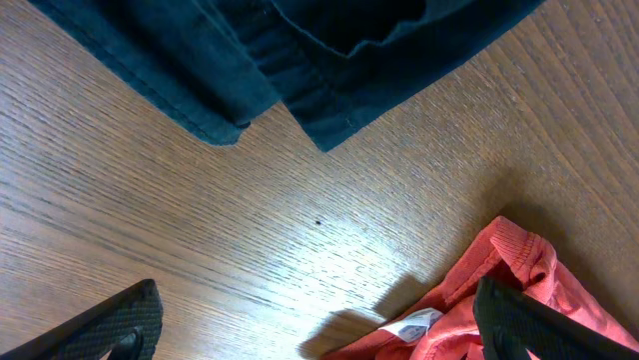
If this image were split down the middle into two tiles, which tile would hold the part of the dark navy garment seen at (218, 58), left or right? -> Left.
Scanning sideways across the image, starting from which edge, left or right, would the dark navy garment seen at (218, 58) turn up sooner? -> Left.
